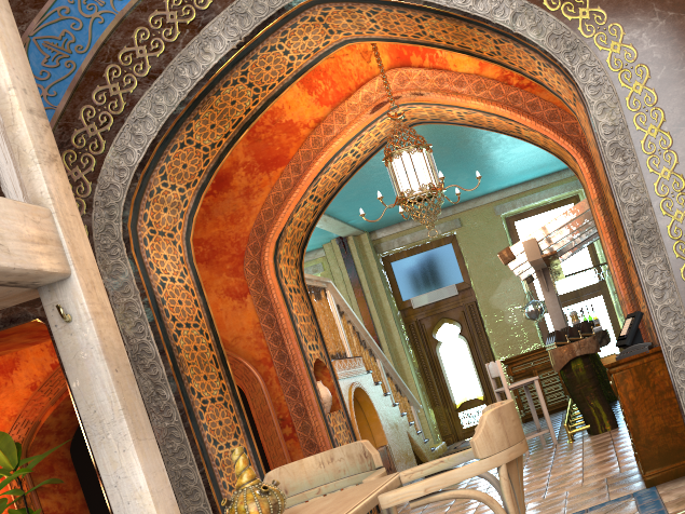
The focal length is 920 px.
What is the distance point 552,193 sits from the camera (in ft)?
58.2

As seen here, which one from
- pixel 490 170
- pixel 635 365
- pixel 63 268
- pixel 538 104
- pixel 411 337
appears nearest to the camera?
pixel 63 268

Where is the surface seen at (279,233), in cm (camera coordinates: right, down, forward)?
(-65, -24, 1095)

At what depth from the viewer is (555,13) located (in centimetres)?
710

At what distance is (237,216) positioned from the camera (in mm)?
10986

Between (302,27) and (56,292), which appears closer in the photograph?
(56,292)

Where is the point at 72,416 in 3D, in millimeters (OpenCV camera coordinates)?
(-2939, 1868, 11826)

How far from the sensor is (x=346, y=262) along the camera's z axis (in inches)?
711

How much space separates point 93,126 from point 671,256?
445 cm

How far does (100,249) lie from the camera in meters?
7.71

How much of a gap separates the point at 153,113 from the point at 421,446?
8.73 m

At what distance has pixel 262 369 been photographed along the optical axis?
35.4 ft

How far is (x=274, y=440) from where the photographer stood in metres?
10.7

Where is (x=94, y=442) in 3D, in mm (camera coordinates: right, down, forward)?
(-1246, 995, 5403)

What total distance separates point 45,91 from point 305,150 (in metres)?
3.34

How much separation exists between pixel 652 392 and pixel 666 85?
237 centimetres

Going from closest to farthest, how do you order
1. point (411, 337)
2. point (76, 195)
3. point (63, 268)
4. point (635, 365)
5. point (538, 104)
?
point (63, 268), point (635, 365), point (76, 195), point (538, 104), point (411, 337)

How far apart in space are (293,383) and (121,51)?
4.17 meters

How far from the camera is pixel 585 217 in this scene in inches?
493

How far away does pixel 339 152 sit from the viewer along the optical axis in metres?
10.9

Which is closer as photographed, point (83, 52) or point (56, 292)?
point (56, 292)

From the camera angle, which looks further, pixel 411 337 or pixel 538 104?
pixel 411 337

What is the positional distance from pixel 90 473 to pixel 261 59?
6.19 metres
